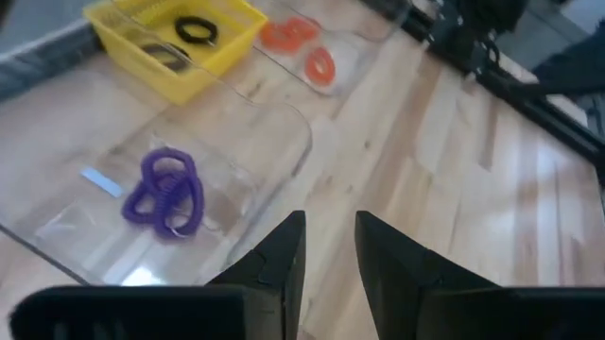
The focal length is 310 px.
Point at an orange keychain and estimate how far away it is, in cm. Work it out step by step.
Pixel: (319, 67)
Endpoints: (305, 66), (335, 66)
Size in the image = 335 − 305 = 30 px
True size ≈ 4.5 cm
Depth = focal length × true size / size in the image = 310 × 4.5 / 30 = 46.5 cm
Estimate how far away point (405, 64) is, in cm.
54.3
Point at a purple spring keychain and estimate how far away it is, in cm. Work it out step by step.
Pixel: (168, 184)
Endpoints: (155, 229), (187, 154)
Size in the image = √((187 − 155)² + (229 − 154)²) = 82 px
True size ≈ 7.3 cm
Depth = focal length × true size / size in the image = 310 × 7.3 / 82 = 27.6 cm
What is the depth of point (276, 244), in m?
0.078
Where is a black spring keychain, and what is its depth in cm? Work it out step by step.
Pixel: (192, 20)
Endpoints: (175, 28), (217, 32)
Size in the image = √((217 − 175)² + (32 − 28)²) = 42 px
True size ≈ 5.1 cm
Depth = focal length × true size / size in the image = 310 × 5.1 / 42 = 37.6 cm
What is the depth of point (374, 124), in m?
0.435
